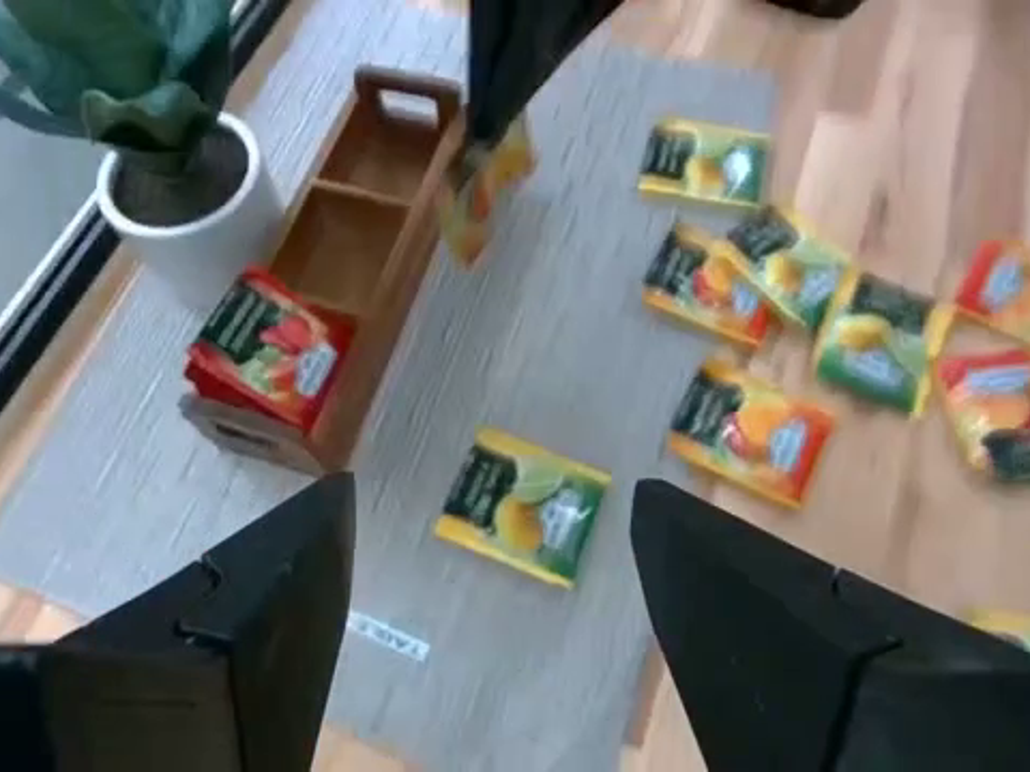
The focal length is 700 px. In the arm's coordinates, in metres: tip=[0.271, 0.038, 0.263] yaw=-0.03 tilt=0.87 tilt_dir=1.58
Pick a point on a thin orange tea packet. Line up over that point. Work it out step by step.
Thin orange tea packet: at (471, 189)
Spot straight below the gripper: (497, 696)
Error right in the picture ≈ -0.005 m
Error up in the picture ≈ 0.173 m
Picture right, in the arm's axes = (cos(yaw), sin(yaw)) = (cos(-0.03), sin(-0.03)) = (1.000, -0.030)
Picture up, in the arm's axes = (-sin(yaw), cos(yaw)) = (0.030, 1.000)
Move = error right × picture right + error up × picture up = -0.005 × (1.000, -0.030) + 0.173 × (0.030, 1.000) = (0.000, 0.173) m
Target = tip + move = (0.271, 0.038) + (0.000, 0.173) = (0.271, 0.211) m
Distance to move = √(0.000² + 0.173²) = 0.173 m
Lined up already (within 0.02 m)? 0.173 ≥ 0.02, so no
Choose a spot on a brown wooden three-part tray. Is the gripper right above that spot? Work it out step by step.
Brown wooden three-part tray: at (329, 269)
Spot straight below the gripper: (497, 696)
Error right in the picture ≈ -0.095 m
Error up in the picture ≈ 0.243 m
Picture right, in the arm's axes = (cos(yaw), sin(yaw)) = (cos(-0.03), sin(-0.03)) = (1.000, -0.030)
Picture up, in the arm's axes = (-sin(yaw), cos(yaw)) = (0.030, 1.000)
Move = error right × picture right + error up × picture up = -0.095 × (1.000, -0.030) + 0.243 × (0.030, 1.000) = (-0.088, 0.246) m
Target = tip + move = (0.271, 0.038) + (-0.088, 0.246) = (0.183, 0.284) m
Distance to move = √((-0.088)² + 0.246²) = 0.261 m
Lined up (within 0.02 m)? 0.261 ≥ 0.02, so no
